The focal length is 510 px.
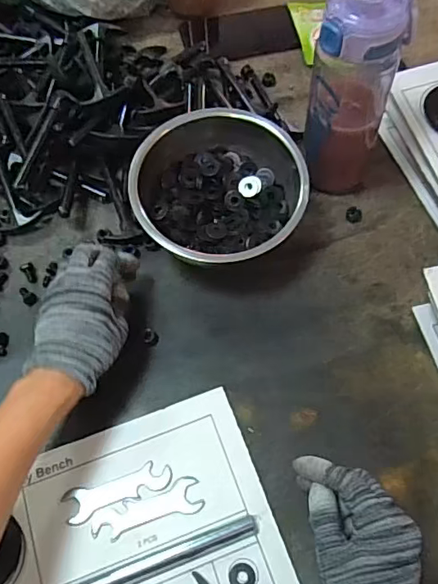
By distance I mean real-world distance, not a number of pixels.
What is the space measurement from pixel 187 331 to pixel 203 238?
9.8 cm

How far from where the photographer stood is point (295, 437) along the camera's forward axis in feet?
1.484

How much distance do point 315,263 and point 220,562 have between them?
0.303 meters

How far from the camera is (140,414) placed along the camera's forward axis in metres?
0.469

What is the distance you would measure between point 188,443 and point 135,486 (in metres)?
0.059

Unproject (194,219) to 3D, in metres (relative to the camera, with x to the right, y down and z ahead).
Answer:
(-0.026, -0.077, 0.541)

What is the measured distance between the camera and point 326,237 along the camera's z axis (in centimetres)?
55.1

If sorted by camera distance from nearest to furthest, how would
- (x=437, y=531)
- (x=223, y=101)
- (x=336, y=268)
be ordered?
(x=437, y=531) → (x=336, y=268) → (x=223, y=101)

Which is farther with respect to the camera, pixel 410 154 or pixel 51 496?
pixel 410 154

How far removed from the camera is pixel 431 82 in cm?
57.0

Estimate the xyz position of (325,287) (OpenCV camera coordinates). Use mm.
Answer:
(111, -5, 525)

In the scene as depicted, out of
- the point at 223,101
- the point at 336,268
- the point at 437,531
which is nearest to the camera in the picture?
the point at 437,531

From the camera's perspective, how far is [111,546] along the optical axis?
0.413 m

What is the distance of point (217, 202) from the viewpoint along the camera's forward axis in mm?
561

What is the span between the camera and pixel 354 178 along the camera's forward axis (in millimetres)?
568

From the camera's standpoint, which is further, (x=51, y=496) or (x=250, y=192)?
(x=250, y=192)

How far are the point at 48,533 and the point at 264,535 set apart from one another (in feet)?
0.598

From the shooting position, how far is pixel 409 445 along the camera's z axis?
0.444m

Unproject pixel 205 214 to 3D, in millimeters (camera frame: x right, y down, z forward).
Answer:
(-14, -83, 547)

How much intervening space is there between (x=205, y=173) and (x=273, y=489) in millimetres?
333

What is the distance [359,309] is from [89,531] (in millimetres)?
328

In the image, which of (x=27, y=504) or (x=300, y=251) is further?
(x=300, y=251)

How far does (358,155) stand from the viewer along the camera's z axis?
54.9 cm
